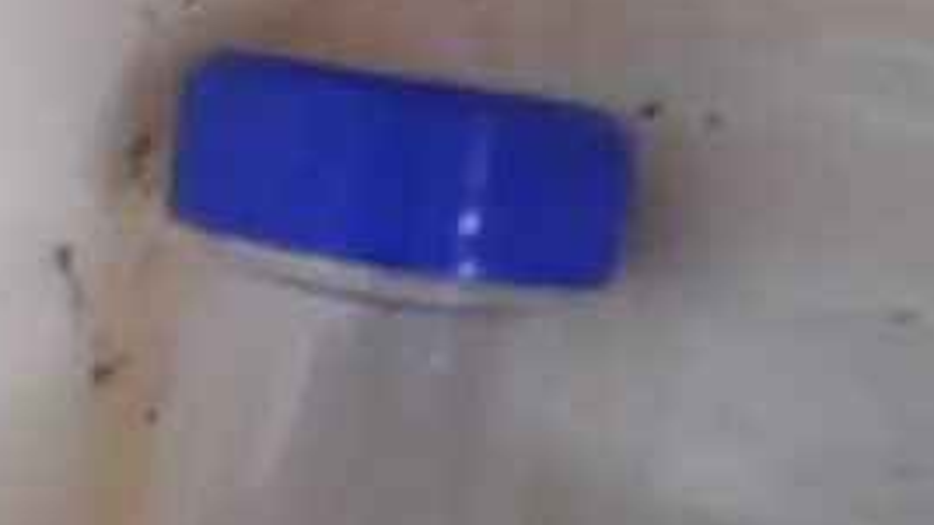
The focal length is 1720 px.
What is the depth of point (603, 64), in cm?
12.0
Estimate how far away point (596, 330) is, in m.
0.120
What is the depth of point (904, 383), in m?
0.110
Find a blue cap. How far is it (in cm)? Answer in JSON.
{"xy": [313, 159], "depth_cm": 10.3}
